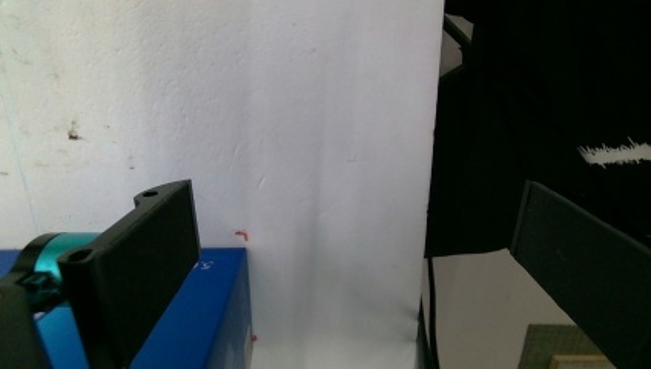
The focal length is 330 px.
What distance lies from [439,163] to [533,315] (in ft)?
3.969

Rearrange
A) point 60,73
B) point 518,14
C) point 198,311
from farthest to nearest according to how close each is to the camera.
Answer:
point 518,14 → point 60,73 → point 198,311

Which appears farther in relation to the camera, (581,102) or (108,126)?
(581,102)

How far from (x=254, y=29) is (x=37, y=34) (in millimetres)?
139

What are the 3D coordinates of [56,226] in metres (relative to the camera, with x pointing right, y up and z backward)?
(-0.201, -0.031, -0.246)

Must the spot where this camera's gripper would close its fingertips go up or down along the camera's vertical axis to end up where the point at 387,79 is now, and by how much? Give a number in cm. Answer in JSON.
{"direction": "up", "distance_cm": 8.3}

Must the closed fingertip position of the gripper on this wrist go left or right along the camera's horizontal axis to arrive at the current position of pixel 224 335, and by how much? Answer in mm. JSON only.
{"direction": "left", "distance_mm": 66}

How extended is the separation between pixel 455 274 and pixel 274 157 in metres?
1.059

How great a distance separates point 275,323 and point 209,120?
0.174 metres

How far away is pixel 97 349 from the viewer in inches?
2.42

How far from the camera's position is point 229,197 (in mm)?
251

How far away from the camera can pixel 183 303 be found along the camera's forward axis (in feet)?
0.624

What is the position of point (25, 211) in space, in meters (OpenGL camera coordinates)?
(-0.220, -0.020, -0.242)

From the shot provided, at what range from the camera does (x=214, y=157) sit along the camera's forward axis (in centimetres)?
24.3

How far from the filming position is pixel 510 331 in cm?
123.7

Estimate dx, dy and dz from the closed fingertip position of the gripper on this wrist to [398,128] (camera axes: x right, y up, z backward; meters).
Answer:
(0.044, 0.049, -0.134)

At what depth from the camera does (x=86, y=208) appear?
24.5 centimetres

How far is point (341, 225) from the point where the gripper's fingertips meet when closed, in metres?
0.153

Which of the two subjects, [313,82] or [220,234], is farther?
[220,234]

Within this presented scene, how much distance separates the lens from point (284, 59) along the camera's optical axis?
0.230 m

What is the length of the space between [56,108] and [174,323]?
0.562ft

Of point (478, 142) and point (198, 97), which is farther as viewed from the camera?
point (478, 142)

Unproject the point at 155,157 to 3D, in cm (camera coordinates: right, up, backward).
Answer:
(-12.3, 2.0, -24.0)

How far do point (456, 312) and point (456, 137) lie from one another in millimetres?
1037

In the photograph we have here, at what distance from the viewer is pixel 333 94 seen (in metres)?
0.238

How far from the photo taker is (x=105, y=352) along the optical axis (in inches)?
2.43

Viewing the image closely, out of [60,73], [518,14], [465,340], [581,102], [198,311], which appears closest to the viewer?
[198,311]
